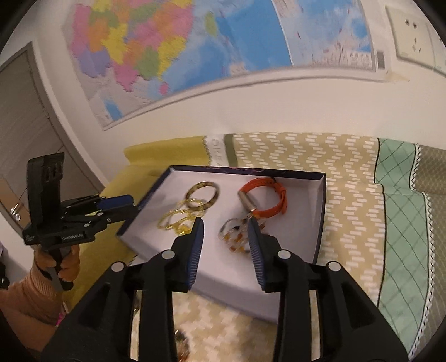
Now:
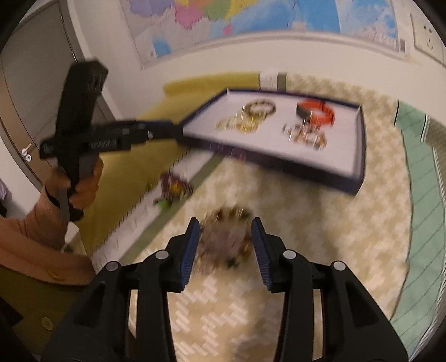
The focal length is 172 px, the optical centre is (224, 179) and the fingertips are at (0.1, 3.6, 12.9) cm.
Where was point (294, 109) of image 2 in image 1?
[236, 196]
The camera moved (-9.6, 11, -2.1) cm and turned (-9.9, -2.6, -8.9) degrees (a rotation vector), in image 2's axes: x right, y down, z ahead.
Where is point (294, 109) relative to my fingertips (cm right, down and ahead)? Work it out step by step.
Same point in image 1: (236, 196)
Lens distortion: too large to triangulate
Estimated depth ~ 28.4 cm
Right of the camera ~ 13.1 cm
Down from the camera ~ -13.0 cm
Offset = (right, down, depth) - fingertips = (13.1, -13.0, 28.4) - (0.1, 3.6, 12.9) = (13.0, -16.6, 15.5) cm
Between the fingers? no
